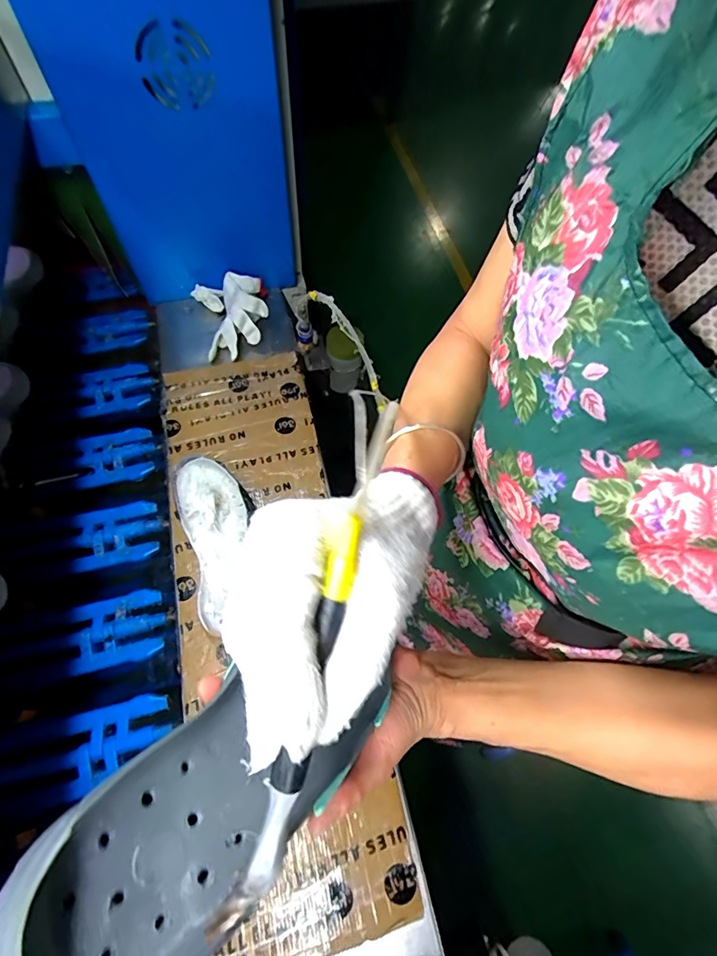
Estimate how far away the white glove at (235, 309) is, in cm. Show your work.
Edge pixels: (231, 271), (251, 345)
Physical size ≈ 13.7 cm
Size in pixels = √((251 − 231)² + (345 − 271)²) = 77 px
Focal length ≈ 450 px
Depth = focal length × physical size / size in pixels = 450 × 13.7 / 77 = 80.1 cm
